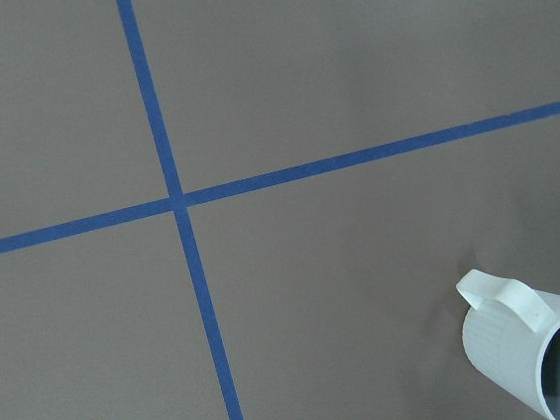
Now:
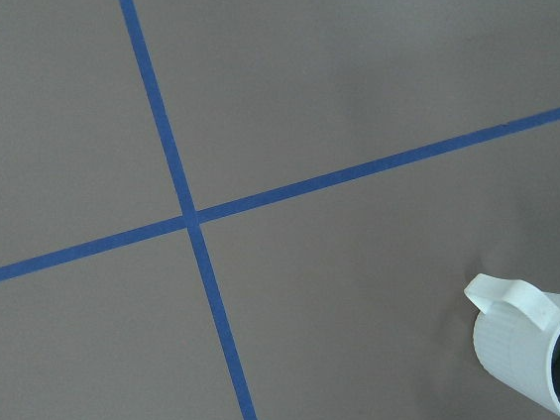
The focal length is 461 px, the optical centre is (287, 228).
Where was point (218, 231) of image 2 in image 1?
[206, 215]
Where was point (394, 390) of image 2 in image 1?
[380, 383]
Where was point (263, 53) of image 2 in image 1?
[259, 29]
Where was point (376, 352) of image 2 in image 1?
[363, 344]
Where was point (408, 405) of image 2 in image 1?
[393, 398]
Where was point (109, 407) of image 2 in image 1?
[89, 391]
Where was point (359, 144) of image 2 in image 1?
[356, 129]
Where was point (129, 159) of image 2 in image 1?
[114, 137]
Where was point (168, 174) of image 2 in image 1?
[155, 154]
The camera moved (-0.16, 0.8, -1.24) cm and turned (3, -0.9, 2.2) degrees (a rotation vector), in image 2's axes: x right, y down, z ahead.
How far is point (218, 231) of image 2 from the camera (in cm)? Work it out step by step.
Match in image 1: (206, 215)
Lens distortion: small
Corrected for the turn = (206, 215) rotated by (-3, 0.9, -2.2) degrees = (213, 242)
Shift in y = 242 - 231 = 11 px
Pixels from centre = 242 - 228 = 14 px
Depth = (focal length * move down - pixels from centre * move ahead) / shift = (461 * 0.8 - 14 * (-1.24)) / 11 = (368.8 - (-17.36)) / 11 = 386.16 / 11 = 35.1 cm
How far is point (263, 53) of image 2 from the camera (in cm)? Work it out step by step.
Match in image 1: (259, 29)
Lens distortion: small
Corrected for the turn = (259, 29) rotated by (-3, 0.9, -2.2) degrees = (260, 58)
Shift in y = 58 - 53 = 5 px, too small to triangulate
Depth by eye: about 36.1 cm
